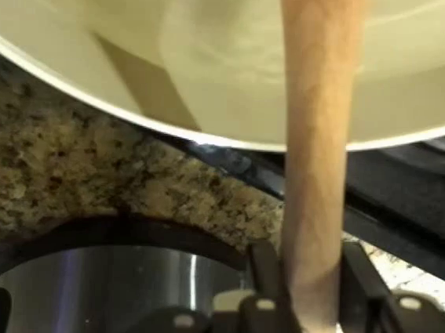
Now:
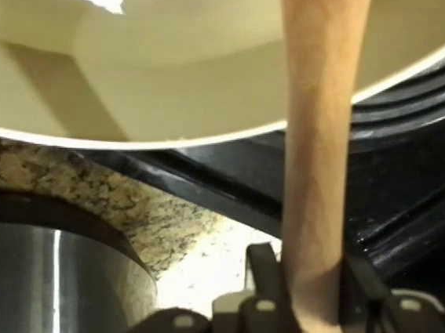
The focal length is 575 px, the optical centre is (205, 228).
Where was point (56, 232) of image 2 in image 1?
[192, 256]
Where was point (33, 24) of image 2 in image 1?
[207, 36]
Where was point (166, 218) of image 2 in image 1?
hidden
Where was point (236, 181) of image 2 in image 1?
[385, 207]
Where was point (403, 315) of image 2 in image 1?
on the gripper
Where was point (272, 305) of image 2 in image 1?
on the gripper
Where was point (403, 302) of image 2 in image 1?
on the gripper
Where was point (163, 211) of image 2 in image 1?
hidden
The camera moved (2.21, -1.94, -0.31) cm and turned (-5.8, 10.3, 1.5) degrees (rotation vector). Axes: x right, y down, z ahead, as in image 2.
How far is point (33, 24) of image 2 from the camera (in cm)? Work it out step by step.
Match in image 1: (207, 36)
Lens distortion: small
Corrected for the turn = (207, 36) rotated by (5.8, -10.3, -1.5) degrees = (94, -34)
Shift in x = 94 − 33 = 61 px
Pixels from centre = 94 − 205 = -111 px
Depth = (focal length × move right − pixels from centre × move ahead) / shift = (575 × 2.21 − (-111) × (-0.31)) / 61 = (1270.75 − 34.41) / 61 = 1236.34 / 61 = 20.3 cm
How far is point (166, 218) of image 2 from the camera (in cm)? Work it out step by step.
Match in image 1: hidden, so can't triangulate
Estimated depth ≈ 43.3 cm
